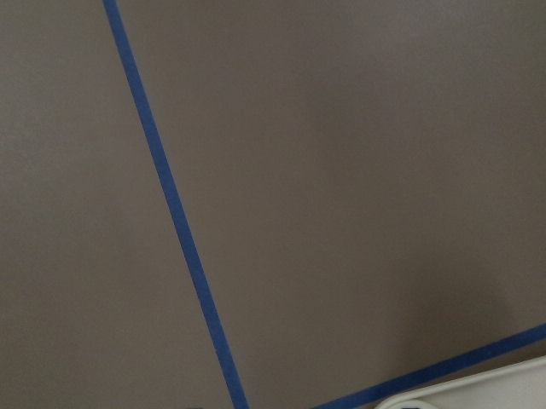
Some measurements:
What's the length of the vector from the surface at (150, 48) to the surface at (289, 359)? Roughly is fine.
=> They're about 26 centimetres apart.
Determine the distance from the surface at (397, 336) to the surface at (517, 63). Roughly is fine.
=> Just about 23 centimetres.
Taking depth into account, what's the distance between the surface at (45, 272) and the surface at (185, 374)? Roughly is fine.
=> Looks like 13 centimetres.
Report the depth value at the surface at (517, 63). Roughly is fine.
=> It's roughly 30 centimetres from the lens.
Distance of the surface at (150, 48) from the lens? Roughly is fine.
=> Close to 31 centimetres.
